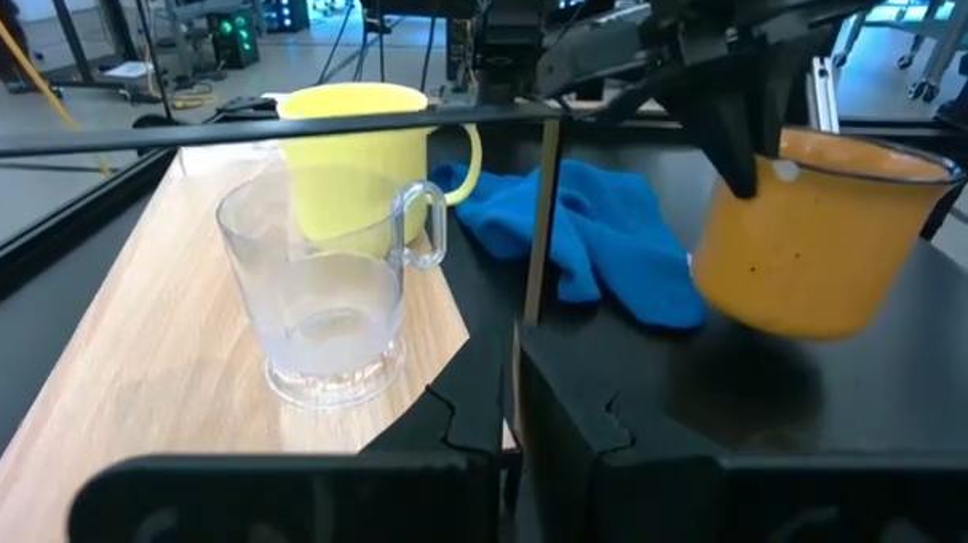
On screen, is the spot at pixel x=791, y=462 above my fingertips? No.
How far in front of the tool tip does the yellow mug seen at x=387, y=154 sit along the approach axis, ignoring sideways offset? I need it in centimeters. 20.0 cm in the pointing direction.
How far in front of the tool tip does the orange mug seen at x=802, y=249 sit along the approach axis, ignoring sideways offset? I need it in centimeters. 15.2 cm in the pointing direction.
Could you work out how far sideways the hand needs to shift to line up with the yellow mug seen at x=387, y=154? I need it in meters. My estimate is 0.053 m left.
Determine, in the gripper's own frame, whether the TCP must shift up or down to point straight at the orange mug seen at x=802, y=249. Shift down.
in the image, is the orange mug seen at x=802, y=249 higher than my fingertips Yes.
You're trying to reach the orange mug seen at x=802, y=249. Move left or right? right
